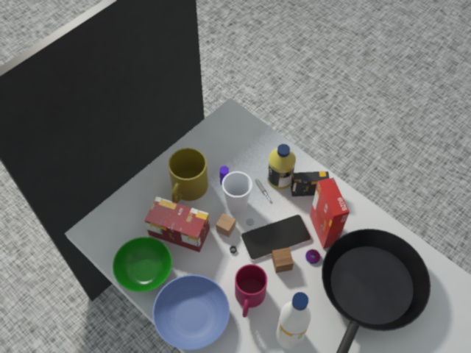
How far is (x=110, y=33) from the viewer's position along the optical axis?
1.24 metres

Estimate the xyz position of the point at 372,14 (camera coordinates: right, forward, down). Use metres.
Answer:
(0.675, 2.781, -0.799)

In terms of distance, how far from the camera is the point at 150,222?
1.28 m

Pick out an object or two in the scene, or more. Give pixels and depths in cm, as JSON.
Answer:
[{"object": "box", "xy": [307, 182], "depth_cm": 135.2}, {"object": "block", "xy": [226, 225], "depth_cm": 132.6}]

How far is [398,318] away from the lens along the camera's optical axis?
124.1cm

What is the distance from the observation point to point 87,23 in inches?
46.10

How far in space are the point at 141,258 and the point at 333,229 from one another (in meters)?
0.45

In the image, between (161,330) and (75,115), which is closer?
(161,330)

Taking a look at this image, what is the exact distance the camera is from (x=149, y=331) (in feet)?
6.42

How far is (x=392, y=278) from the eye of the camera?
4.239 feet

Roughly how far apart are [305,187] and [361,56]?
1.45 metres

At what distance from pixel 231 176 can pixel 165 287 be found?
0.30m

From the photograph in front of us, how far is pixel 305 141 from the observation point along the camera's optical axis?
7.807ft

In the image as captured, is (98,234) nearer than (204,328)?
No

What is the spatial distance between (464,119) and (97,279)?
1661 mm

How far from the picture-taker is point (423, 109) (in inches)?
97.23

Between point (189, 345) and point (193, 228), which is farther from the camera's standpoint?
point (193, 228)

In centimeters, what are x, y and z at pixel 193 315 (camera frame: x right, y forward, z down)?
(-9.2, 124.5, 30.7)
